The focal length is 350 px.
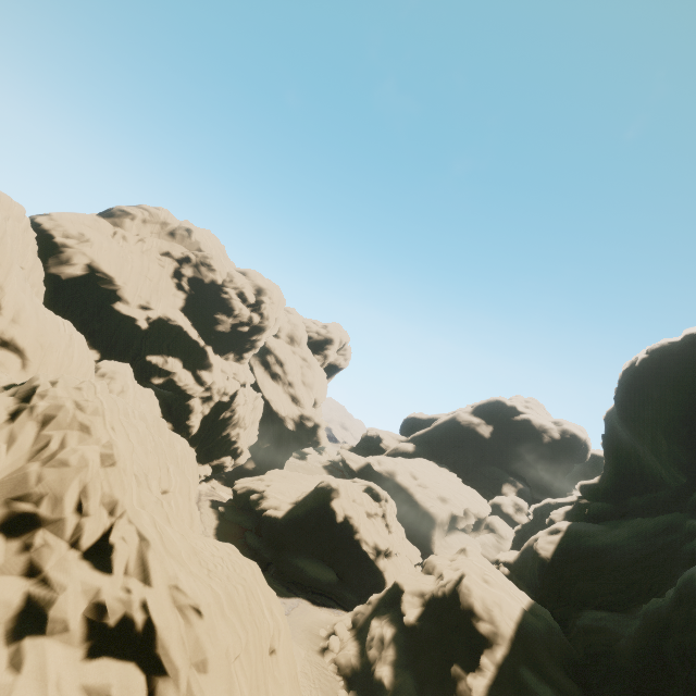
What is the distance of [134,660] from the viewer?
1060 centimetres

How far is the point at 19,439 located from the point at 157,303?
1751 inches

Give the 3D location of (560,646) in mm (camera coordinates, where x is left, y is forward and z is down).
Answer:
(-16428, 26891, 23067)

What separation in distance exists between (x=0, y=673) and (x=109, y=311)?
4768 centimetres

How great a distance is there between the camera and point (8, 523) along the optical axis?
12.0 m

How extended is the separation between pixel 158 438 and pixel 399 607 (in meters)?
26.2

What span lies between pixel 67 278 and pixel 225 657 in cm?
4928

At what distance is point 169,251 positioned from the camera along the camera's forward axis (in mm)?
59719

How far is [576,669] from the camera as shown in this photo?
2602 cm

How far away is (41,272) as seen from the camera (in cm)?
3991

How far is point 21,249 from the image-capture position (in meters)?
37.2

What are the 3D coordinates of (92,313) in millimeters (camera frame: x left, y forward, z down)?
(34557, 47156, -4642)

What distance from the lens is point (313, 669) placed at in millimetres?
27750

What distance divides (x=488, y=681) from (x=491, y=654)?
1.94 meters

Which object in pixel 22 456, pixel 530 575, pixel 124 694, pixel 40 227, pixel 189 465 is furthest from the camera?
pixel 40 227

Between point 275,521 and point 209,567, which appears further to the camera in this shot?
point 275,521

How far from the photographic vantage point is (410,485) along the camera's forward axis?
79.1 metres

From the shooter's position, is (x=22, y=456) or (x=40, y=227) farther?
(x=40, y=227)

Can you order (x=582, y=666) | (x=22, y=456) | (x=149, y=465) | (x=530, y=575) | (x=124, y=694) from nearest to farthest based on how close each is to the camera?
(x=124, y=694)
(x=22, y=456)
(x=149, y=465)
(x=582, y=666)
(x=530, y=575)

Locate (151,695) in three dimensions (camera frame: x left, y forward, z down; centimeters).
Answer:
(579, 1027, 1025)

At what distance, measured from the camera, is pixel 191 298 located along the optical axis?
6081 cm

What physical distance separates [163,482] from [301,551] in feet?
76.4

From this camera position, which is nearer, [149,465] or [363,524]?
[149,465]
